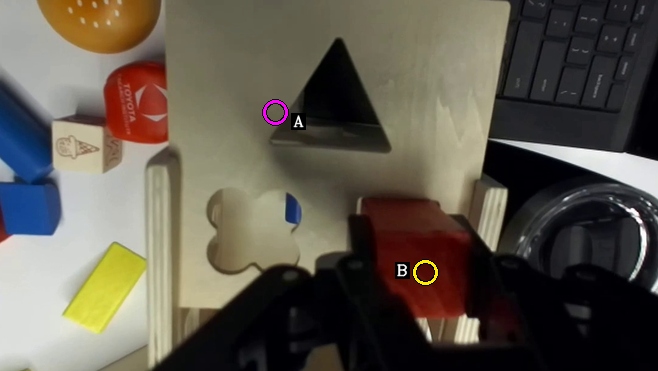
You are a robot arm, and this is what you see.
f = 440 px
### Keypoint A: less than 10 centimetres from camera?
No

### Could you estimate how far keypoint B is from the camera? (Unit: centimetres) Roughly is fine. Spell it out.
Fourteen centimetres

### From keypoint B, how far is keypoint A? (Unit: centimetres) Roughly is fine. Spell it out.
Eight centimetres

